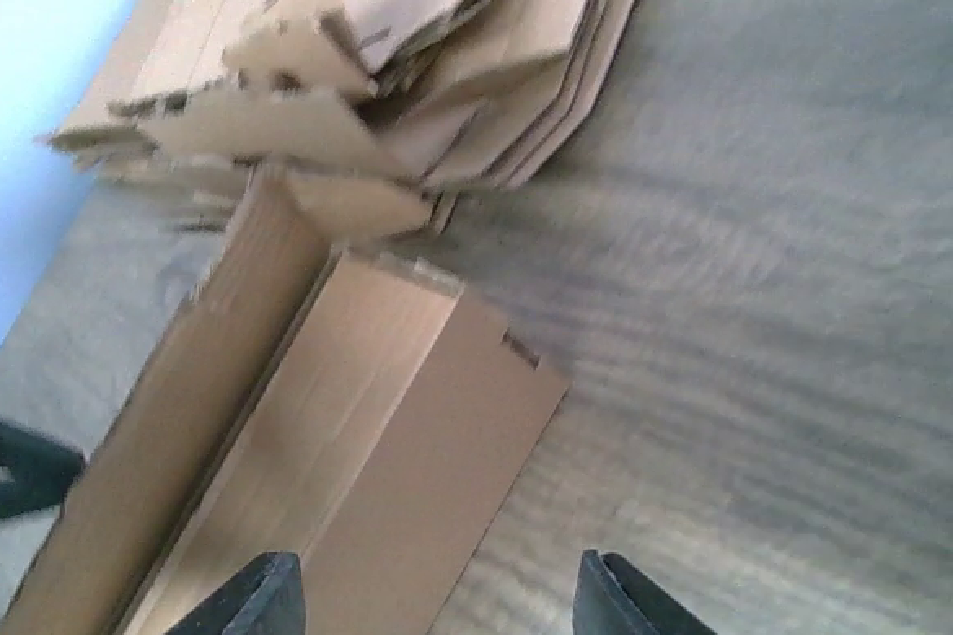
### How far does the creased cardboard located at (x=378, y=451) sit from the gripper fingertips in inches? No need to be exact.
About 3in.

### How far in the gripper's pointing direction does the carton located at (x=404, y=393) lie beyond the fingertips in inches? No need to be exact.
About 3in.

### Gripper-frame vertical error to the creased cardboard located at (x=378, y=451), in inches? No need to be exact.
Down by 1in.

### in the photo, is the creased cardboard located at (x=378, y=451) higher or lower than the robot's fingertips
Higher.

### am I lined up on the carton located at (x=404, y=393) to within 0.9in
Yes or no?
Yes.

